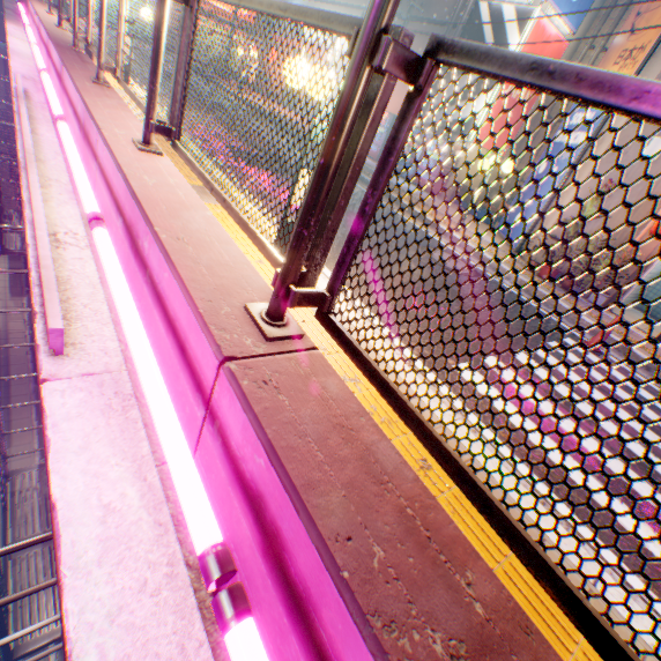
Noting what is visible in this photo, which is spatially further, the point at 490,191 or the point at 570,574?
the point at 490,191

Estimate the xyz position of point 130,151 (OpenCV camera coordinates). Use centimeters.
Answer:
(-165, -147, 299)

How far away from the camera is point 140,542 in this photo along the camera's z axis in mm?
1559

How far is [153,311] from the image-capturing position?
2.16 m

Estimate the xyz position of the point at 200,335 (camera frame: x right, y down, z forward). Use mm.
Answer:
(-562, 19, 1600)

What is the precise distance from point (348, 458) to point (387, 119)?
18.3 m

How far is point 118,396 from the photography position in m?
2.06

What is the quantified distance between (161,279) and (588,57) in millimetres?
19254

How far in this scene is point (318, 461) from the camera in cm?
124

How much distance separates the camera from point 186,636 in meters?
1.39

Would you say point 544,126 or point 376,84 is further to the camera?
point 376,84

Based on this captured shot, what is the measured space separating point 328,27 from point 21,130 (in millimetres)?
4983

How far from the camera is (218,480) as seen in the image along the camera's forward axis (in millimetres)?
1544

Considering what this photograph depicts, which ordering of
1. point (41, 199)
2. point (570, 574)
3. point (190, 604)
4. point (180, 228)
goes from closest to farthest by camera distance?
point (190, 604)
point (180, 228)
point (570, 574)
point (41, 199)

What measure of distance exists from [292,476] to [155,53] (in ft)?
10.8

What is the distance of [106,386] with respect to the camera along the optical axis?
6.83 feet

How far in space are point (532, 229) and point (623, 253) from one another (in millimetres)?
2424

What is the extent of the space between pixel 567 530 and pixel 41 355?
13.2 ft

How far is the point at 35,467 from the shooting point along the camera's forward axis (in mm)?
6174

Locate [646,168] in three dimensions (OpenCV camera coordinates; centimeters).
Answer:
(72, -37, 83)

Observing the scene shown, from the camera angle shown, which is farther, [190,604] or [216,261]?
[216,261]

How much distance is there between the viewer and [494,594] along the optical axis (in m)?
1.09

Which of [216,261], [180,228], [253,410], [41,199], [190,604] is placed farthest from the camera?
[41,199]
